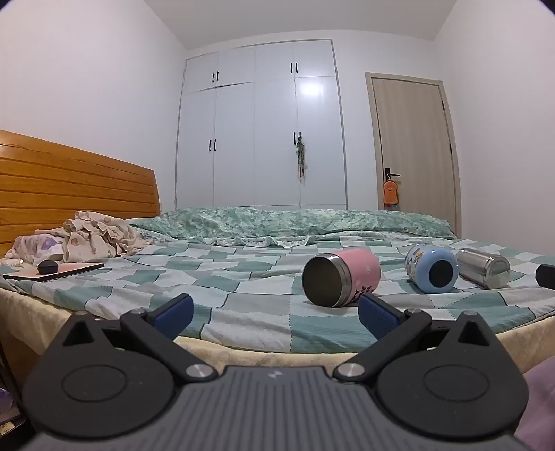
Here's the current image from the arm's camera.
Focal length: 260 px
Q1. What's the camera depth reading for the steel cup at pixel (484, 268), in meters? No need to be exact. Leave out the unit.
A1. 0.4

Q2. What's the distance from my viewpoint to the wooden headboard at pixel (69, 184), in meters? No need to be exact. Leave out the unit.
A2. 1.1

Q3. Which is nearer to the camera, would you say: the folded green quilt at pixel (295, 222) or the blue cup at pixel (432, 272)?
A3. blue cup

